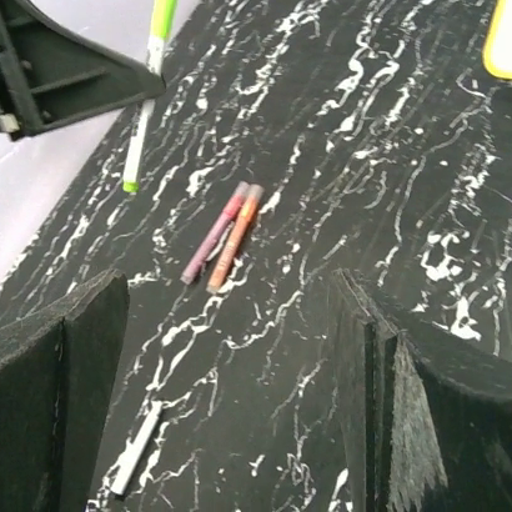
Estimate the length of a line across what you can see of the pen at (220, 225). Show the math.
Real span ≈ 11.9 cm
Opposite edges: (184, 283), (247, 184)
Span in the image = sqrt((247 - 184)^2 + (283 - 184)^2) = 117 px
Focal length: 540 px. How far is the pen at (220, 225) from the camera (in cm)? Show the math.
Distance = focal length * real span / span in the image = 540 * 11.9 / 117 = 54.9 cm
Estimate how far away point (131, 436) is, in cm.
47.1
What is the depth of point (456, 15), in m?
0.55
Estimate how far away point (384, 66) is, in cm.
56.4
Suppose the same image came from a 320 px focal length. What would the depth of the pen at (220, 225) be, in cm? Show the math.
Distance = focal length * real span / span in the image = 320 * 11.9 / 117 = 32.5 cm
